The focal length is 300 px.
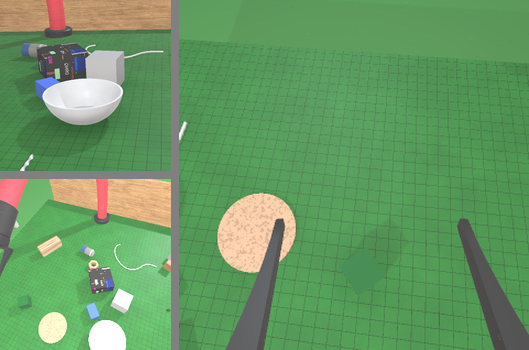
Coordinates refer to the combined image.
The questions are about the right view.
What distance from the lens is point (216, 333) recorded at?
0.35 meters

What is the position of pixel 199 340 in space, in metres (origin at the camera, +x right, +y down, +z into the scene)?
(-0.178, 0.190, 0.347)

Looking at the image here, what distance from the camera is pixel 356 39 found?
4.581ft

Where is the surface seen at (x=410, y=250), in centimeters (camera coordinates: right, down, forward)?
(7.1, 9.4, 38.7)

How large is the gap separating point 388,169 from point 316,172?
4.04 inches

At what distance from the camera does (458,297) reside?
36.8 centimetres

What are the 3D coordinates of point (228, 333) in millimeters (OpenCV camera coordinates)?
(-145, 182, 351)

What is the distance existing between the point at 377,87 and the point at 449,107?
0.12m

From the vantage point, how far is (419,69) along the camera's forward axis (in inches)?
19.42

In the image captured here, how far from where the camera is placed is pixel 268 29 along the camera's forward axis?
4.656 feet

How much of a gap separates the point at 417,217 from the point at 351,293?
0.13 metres

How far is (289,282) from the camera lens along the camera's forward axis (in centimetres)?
37.2

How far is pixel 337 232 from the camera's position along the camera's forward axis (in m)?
0.39

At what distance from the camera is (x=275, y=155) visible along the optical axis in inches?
17.08

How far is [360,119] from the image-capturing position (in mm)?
457
